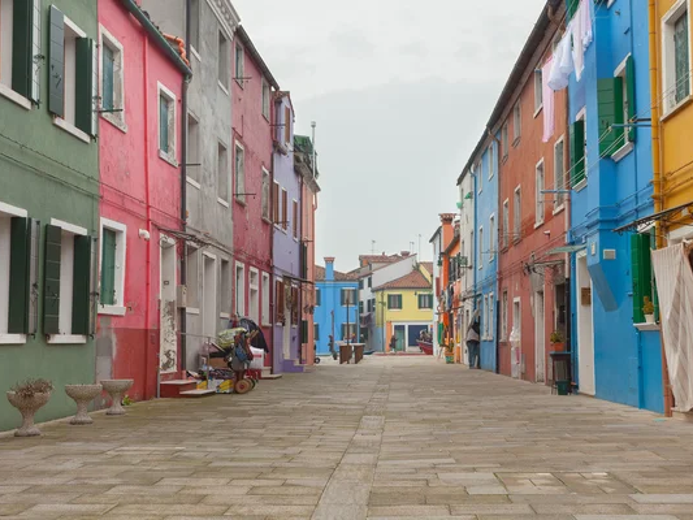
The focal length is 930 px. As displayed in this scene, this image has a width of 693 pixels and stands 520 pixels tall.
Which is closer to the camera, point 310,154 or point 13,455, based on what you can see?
point 13,455

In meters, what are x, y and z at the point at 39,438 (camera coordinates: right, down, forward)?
(-3.27, 1.90, 9.99)

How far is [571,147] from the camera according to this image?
18.1 metres

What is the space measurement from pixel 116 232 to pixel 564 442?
8149 mm

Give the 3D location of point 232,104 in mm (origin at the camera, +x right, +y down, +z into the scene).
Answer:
(-2839, -3857, 23194)

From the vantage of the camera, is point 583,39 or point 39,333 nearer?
point 39,333

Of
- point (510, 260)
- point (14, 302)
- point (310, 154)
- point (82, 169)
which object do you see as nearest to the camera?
point (14, 302)

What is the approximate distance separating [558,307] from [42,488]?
15504 mm

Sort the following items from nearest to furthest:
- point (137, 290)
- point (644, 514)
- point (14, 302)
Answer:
point (644, 514), point (14, 302), point (137, 290)

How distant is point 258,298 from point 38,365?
1502 centimetres

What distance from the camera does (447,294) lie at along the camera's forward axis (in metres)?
50.8

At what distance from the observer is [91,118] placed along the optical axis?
523 inches

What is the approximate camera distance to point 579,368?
59.4 ft

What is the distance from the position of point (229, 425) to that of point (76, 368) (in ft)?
8.53

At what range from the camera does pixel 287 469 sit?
7748 mm

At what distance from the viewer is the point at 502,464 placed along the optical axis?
7993 mm

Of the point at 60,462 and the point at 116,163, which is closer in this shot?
the point at 60,462

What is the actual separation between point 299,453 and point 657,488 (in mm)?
3492

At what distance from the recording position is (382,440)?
33.2 feet

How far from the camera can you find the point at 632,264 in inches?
540

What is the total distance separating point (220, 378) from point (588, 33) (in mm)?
9609

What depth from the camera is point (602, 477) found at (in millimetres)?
7154

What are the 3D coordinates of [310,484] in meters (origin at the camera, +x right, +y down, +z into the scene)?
(-0.27, 1.68, 6.99)
